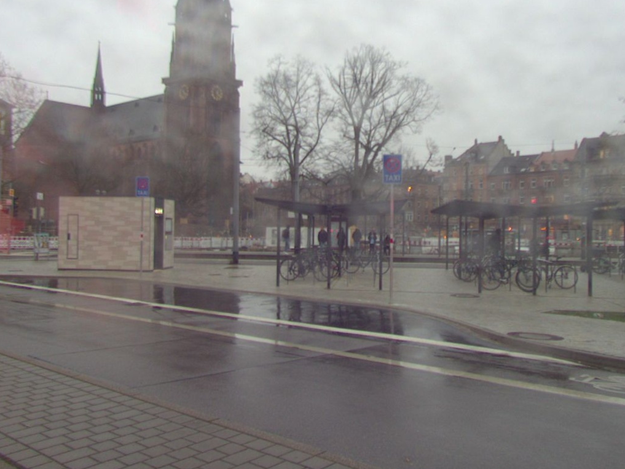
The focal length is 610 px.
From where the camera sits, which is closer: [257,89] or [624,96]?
[624,96]

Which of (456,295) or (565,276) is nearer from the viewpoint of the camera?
(456,295)

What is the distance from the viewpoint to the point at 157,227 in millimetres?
24591

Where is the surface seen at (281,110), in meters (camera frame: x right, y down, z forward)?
(-3.32, -12.88, 65.04)

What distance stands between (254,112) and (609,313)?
56.2 metres

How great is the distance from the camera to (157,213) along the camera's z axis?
1991cm

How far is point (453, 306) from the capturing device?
13603mm

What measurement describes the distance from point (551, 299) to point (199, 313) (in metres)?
9.44

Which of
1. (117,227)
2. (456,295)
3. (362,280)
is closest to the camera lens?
(456,295)

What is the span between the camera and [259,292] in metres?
16.1

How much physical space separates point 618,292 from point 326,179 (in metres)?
43.6

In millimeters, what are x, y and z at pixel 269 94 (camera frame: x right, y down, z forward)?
(-4473, -14152, 63529)

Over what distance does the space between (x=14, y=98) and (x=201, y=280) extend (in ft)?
185

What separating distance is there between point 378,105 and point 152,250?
43259mm

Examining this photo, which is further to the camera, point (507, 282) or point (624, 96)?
point (507, 282)

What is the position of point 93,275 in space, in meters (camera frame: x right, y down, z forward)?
(-8.33, 1.50, 23.35)

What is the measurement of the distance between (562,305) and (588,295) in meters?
2.82

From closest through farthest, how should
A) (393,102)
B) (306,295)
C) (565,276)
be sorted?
(306,295)
(565,276)
(393,102)

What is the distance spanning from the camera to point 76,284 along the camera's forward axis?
925 inches

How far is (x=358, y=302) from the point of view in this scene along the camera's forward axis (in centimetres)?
1408

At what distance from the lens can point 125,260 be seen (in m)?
23.3

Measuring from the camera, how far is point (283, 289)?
1777 centimetres

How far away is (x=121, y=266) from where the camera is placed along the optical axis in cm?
2333
